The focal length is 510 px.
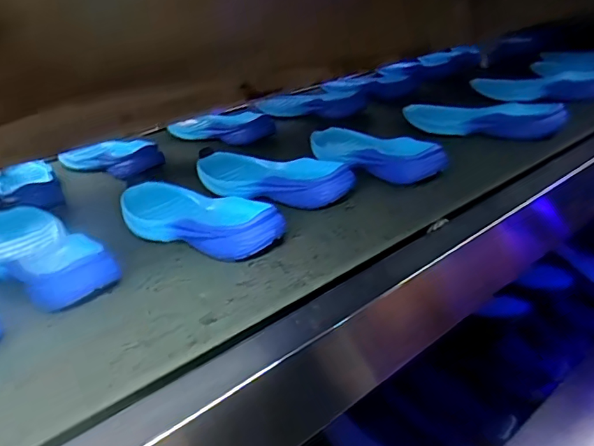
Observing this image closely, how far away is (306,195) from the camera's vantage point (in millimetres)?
625

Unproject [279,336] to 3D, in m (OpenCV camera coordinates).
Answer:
(-0.014, 0.090, 0.401)

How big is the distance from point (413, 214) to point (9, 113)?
1.735 feet

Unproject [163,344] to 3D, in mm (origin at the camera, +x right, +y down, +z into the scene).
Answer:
(-109, 99, 415)

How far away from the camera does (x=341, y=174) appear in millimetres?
616

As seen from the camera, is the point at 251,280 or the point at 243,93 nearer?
the point at 243,93

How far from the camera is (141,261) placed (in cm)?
55.3

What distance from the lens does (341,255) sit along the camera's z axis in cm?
52.7

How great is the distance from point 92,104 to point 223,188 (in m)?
0.55

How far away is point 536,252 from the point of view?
3.376ft

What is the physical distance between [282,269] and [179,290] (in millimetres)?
102

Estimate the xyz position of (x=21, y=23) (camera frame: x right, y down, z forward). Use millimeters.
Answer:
(-69, -50, 128)

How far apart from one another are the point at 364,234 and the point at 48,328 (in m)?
0.33

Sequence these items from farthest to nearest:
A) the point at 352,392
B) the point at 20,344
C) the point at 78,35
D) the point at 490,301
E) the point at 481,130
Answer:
the point at 490,301 > the point at 352,392 > the point at 481,130 > the point at 20,344 > the point at 78,35

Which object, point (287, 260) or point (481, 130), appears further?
point (481, 130)

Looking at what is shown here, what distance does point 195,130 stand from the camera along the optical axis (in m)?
0.99

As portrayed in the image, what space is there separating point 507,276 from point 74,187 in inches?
33.97

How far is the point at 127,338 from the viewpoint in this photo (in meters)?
0.43

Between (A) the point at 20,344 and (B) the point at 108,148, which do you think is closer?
(A) the point at 20,344

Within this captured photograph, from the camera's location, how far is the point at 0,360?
42.2cm

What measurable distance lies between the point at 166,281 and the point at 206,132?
0.52 m

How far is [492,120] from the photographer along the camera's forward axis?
82.2 cm

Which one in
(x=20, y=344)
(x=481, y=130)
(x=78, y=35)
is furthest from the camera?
(x=481, y=130)
